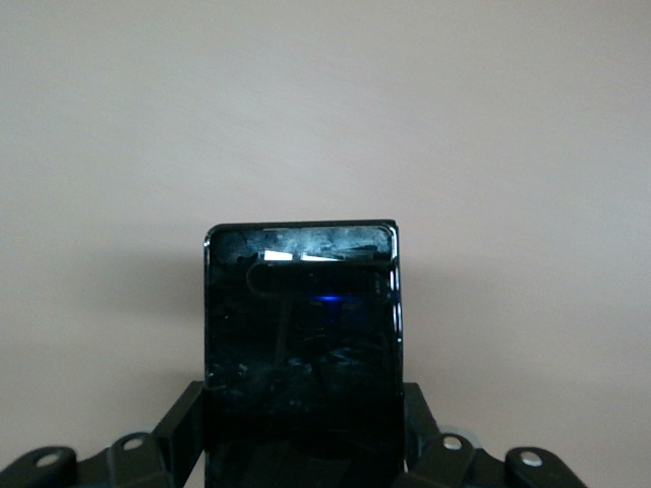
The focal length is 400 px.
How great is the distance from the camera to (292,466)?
0.132 meters

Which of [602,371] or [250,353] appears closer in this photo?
[250,353]

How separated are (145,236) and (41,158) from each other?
0.204 feet

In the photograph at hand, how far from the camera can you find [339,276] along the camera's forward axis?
0.135 m

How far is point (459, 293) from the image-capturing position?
22.1 centimetres

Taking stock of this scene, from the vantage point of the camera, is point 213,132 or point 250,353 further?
point 213,132

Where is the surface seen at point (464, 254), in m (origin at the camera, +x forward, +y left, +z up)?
(0.220, -0.076, -0.003)

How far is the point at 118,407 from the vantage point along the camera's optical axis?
0.677ft

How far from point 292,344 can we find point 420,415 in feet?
0.157

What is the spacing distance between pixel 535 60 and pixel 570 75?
22mm

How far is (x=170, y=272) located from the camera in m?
0.204

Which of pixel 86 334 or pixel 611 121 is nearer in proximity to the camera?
pixel 86 334

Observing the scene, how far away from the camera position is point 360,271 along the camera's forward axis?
13.5 cm

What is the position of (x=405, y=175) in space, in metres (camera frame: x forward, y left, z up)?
(0.212, -0.041, 0.039)

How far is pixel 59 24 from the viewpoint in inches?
7.41

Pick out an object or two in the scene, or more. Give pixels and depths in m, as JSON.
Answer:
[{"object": "long slim black phone", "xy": [302, 325], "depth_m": 0.135}]

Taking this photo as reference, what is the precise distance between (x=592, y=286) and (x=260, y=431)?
0.206m

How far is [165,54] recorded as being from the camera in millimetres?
194
